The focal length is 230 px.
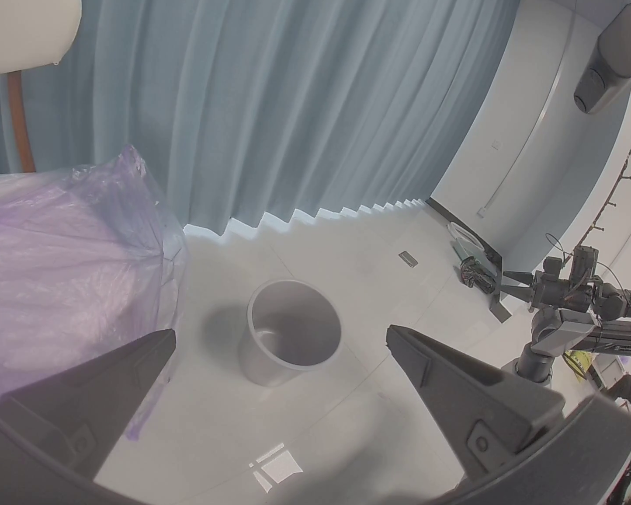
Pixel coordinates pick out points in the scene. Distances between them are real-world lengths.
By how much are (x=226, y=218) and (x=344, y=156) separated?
614mm

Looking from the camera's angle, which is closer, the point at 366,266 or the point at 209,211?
the point at 209,211

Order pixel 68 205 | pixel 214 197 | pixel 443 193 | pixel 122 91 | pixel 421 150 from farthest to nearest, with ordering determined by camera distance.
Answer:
pixel 443 193 > pixel 421 150 > pixel 214 197 > pixel 122 91 > pixel 68 205

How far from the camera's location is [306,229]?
3.803 feet

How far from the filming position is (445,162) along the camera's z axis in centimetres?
196.2

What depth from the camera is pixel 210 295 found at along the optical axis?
680 mm

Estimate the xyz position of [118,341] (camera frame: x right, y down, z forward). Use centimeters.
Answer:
(-17.6, 9.0, 15.6)

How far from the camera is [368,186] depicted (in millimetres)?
1390

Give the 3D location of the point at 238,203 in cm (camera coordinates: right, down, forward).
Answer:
(-30.7, -19.5, 86.1)

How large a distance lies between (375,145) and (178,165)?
0.98 m

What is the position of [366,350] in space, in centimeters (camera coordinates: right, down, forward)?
(18.7, 34.6, 79.1)

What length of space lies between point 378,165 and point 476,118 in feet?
4.96

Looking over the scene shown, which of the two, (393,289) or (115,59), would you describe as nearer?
(115,59)

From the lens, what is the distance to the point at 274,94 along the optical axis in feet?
1.96

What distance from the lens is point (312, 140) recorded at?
0.81m

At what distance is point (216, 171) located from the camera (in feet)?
2.14

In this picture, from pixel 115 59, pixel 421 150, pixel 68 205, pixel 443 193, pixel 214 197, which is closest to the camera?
pixel 68 205

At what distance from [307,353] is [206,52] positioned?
831 mm

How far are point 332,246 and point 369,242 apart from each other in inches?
11.53

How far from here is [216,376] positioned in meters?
0.53

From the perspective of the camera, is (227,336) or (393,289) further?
(393,289)

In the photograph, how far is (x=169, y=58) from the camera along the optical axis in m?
0.33

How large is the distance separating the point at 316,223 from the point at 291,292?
70.6cm
